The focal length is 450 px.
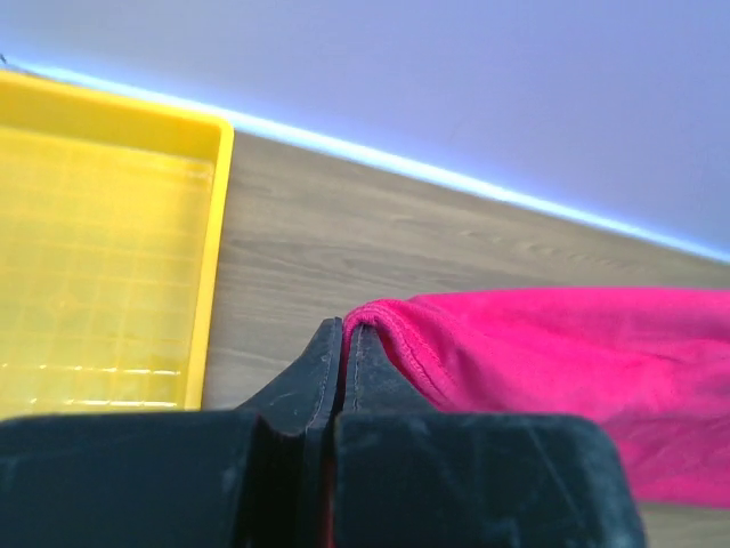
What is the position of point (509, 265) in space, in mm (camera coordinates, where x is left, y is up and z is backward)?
(-178, 19, -564)

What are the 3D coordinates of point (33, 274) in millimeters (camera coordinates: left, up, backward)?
(288, 5, -379)

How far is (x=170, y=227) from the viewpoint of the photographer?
1.423 ft

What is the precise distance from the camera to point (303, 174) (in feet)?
1.686

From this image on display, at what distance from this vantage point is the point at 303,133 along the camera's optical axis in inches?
21.03

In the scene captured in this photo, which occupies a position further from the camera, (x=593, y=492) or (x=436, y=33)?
(x=436, y=33)

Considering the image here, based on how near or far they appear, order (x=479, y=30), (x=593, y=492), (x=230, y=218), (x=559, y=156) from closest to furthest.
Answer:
(x=593, y=492) → (x=479, y=30) → (x=230, y=218) → (x=559, y=156)

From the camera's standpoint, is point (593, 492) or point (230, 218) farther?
point (230, 218)

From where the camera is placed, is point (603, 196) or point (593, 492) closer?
point (593, 492)

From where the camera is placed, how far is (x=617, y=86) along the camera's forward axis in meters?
0.458

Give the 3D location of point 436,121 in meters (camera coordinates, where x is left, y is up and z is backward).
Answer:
(-0.079, 0.184, -0.515)

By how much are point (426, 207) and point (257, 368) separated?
0.931 ft

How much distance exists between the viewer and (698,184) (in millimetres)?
587

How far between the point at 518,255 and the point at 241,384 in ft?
1.234

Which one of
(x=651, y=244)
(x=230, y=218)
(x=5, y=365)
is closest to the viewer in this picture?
(x=5, y=365)

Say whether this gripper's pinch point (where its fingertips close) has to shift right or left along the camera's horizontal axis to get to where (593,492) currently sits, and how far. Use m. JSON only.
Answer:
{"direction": "right", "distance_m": 0.021}

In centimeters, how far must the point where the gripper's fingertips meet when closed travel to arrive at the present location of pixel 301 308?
30.6

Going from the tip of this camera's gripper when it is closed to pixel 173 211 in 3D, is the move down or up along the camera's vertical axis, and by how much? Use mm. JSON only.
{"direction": "up", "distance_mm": 84}

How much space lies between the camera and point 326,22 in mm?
412

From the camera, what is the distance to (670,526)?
19.42 inches

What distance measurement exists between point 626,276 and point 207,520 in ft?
2.326

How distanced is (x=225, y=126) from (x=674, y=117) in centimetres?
48.4

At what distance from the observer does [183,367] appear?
0.389 m

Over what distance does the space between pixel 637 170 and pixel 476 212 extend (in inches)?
8.41

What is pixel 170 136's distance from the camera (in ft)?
1.457

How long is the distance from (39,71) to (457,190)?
490mm

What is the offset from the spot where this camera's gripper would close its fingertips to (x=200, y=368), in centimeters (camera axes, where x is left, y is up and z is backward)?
(12.4, -5.1, -19.3)
